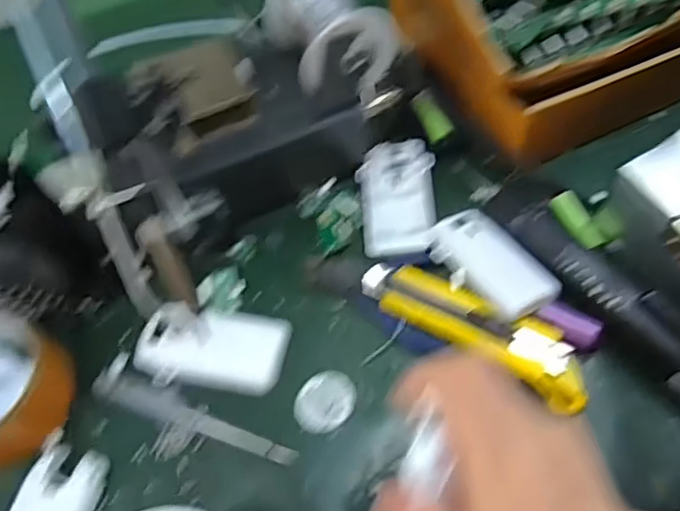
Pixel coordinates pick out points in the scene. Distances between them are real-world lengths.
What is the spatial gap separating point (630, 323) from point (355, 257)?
0.188 metres

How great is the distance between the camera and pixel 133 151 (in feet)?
1.224

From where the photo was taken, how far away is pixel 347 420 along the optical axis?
379mm

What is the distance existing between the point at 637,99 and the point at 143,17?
47.4cm

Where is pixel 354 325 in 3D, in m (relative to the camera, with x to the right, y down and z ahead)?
(0.011, 0.047, 0.405)

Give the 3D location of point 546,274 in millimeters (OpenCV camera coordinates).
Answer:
(139, 13, 392)

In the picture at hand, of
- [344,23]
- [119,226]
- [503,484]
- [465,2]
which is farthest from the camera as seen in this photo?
[465,2]

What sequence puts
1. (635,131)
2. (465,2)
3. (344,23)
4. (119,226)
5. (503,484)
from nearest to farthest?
(503,484) < (119,226) < (344,23) < (465,2) < (635,131)

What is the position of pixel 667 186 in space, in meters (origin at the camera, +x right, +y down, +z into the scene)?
(0.217, -0.046, 0.380)

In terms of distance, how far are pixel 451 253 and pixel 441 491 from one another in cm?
19.6

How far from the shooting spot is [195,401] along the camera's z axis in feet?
1.275

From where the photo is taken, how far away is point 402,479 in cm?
24.6

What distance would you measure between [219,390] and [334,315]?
3.47 inches

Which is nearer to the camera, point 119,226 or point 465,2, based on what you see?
point 119,226

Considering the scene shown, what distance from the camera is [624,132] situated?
19.35 inches

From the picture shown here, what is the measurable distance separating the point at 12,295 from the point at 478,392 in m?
0.303

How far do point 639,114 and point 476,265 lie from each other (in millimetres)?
203

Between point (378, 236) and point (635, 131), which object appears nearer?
point (378, 236)

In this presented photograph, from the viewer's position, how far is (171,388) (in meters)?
0.398

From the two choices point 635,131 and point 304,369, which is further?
point 635,131

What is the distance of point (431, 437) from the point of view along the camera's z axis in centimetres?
25.0

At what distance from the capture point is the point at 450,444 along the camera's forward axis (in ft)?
0.816

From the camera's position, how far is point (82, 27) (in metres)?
0.586
